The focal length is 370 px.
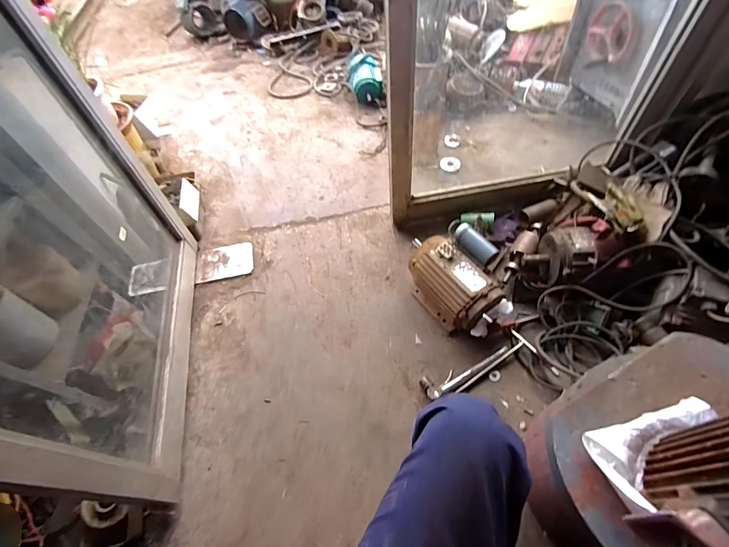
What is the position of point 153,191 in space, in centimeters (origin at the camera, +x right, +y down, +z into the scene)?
(-59.4, -23.0, 104.6)

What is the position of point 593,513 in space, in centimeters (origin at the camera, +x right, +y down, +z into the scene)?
(31.0, 32.4, 50.2)

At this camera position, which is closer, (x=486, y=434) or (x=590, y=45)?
(x=486, y=434)

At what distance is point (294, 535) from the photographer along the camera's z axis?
0.812 m

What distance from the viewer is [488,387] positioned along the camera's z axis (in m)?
0.957

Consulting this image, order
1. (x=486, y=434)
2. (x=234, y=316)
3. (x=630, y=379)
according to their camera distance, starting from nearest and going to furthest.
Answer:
(x=486, y=434), (x=630, y=379), (x=234, y=316)

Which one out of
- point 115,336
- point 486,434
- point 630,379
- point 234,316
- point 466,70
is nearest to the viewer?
point 486,434

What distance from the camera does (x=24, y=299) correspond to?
0.762m

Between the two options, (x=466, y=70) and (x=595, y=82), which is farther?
(x=466, y=70)

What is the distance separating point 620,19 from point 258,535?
1.768m

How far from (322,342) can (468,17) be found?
1708 millimetres

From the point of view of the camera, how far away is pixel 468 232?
38.41 inches

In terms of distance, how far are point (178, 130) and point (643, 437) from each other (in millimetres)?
1962

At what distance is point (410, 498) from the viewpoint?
43.6 centimetres

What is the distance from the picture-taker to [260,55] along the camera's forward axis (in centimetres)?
211.1

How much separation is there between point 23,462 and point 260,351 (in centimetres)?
58.0

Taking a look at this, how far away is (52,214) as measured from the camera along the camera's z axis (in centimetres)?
79.8

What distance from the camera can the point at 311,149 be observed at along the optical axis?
156.2 centimetres

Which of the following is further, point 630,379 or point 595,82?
point 595,82

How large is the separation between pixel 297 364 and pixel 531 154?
1.146m

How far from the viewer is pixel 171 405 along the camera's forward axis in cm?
90.0

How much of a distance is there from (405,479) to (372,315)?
658mm

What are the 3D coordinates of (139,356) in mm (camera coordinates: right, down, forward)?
(-559, 206, 923)
